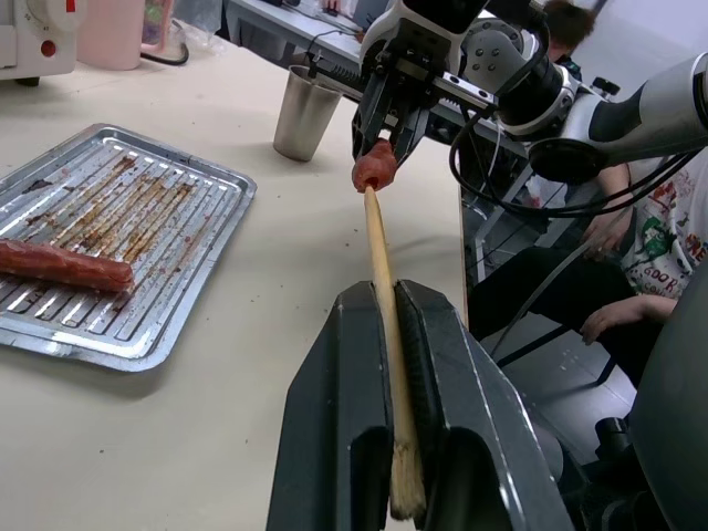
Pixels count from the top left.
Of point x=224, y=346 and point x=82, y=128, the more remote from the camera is point x=82, y=128.
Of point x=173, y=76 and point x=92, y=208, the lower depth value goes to point x=92, y=208.
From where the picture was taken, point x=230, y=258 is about 29.8 centimetres away.
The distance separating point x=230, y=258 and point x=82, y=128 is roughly 18.5 centimetres.
